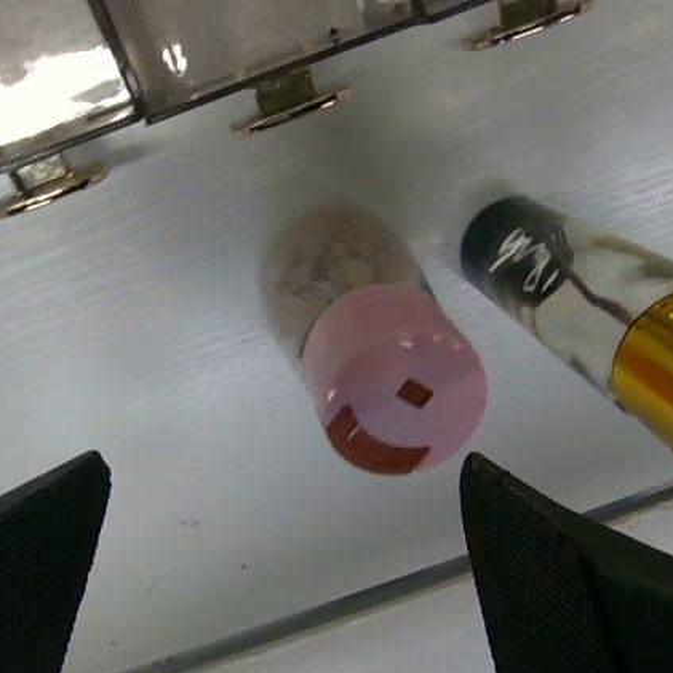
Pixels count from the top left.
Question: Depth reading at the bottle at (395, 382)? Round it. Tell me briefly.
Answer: The estimated depth of the bottle at (395, 382) from the camera is 0.17 m.

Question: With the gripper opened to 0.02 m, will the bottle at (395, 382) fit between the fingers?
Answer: No.

